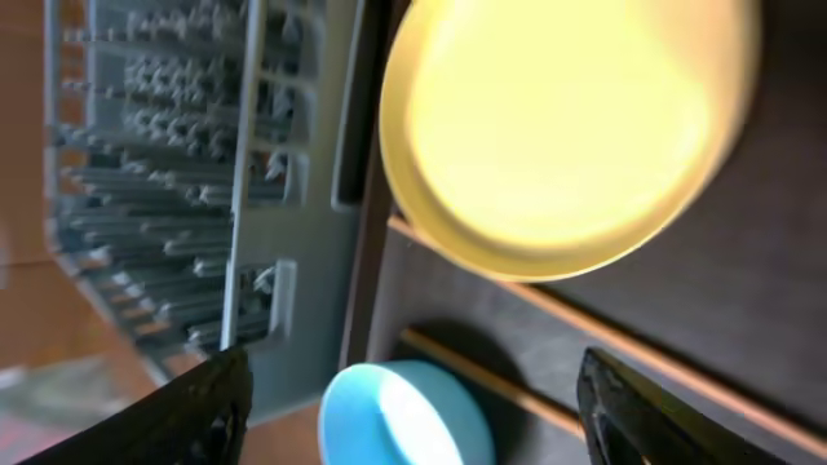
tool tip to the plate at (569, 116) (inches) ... 6.7
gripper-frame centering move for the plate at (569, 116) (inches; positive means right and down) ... 3.2, -1.4
